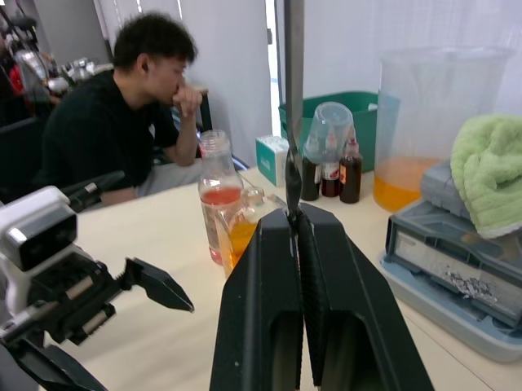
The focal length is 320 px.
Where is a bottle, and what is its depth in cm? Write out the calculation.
Pixel: (351, 164)
Edge pixels: (350, 127), (350, 203)
Apparent size = 203 - 127 = 76 px
Real size ≈ 14.6 cm
Distance from the camera = focal length · real size / apparent size = 320 · 14.6 / 76 = 61.5 cm
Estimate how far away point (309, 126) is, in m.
0.632
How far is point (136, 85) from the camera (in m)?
1.002
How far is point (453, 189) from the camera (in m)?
0.376
